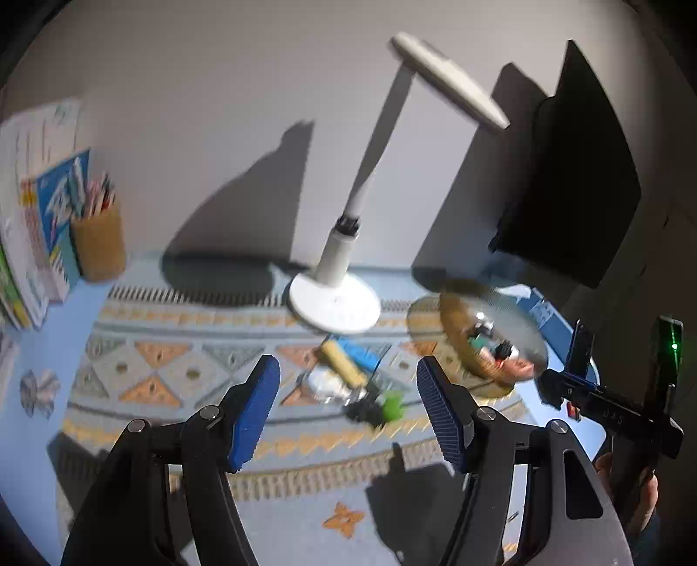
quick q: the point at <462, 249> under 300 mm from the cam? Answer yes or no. No
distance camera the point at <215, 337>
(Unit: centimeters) Roughly 32.7 cm.
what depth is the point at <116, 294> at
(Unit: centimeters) Close to 30.5 cm.
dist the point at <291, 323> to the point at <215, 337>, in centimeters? approx 11.6 cm
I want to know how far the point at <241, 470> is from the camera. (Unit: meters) Approximately 0.208 m.
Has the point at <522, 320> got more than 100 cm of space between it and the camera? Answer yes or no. No
